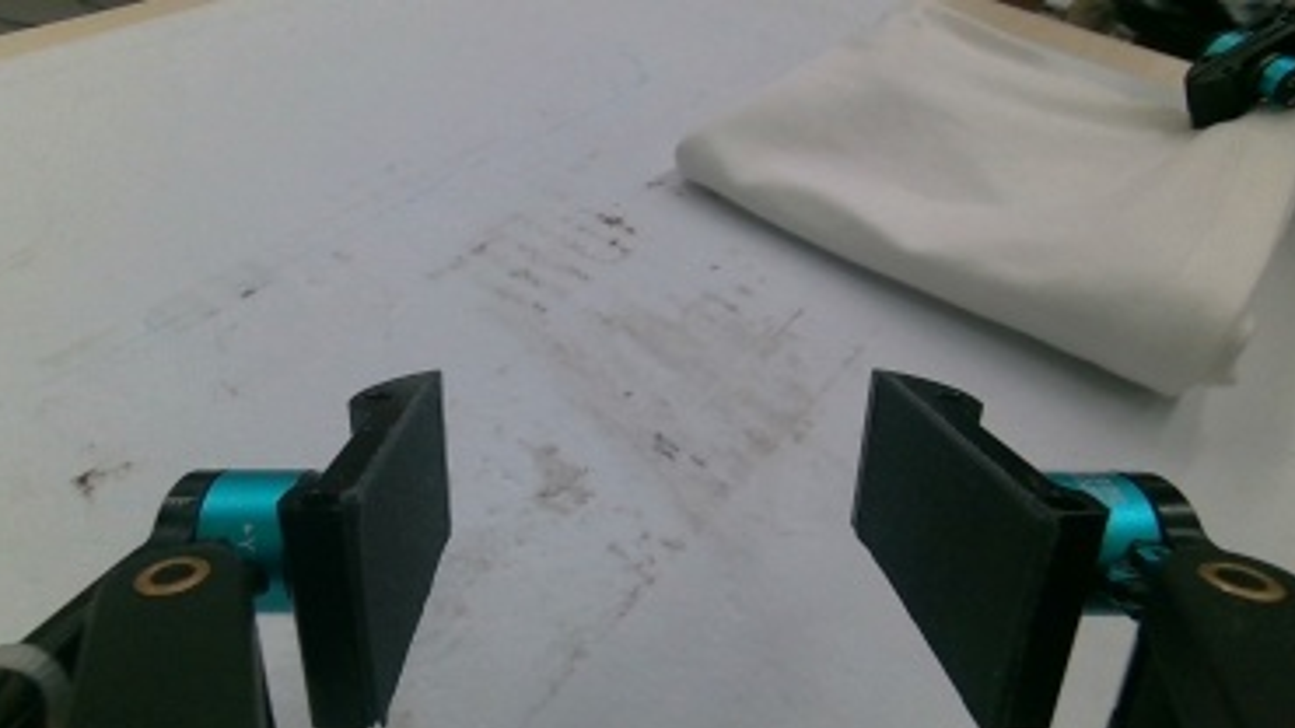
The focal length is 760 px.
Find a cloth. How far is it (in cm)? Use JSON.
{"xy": [1002, 176], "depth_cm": 29.4}
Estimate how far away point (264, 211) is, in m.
0.265
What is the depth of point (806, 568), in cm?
18.4
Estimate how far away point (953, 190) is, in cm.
28.6
